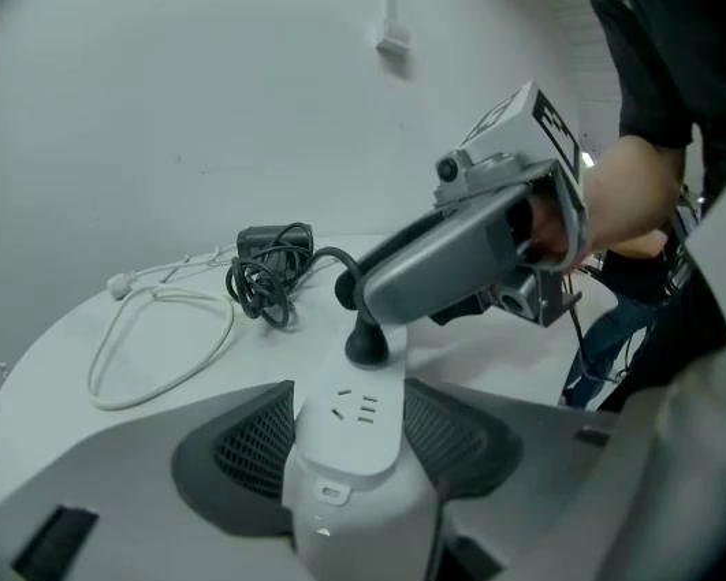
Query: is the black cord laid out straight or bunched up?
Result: most of it is bunched up in a messy tangle.
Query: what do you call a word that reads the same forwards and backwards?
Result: a palindrome
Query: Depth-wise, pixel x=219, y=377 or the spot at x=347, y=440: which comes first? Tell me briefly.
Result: the spot at x=347, y=440
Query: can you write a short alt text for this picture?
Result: a hand-held gripper grasps a black plug in a white power strip on a round white table.
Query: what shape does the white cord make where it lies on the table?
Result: a rough loop
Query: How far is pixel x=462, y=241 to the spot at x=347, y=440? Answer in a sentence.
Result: It comes to 10.7 cm.
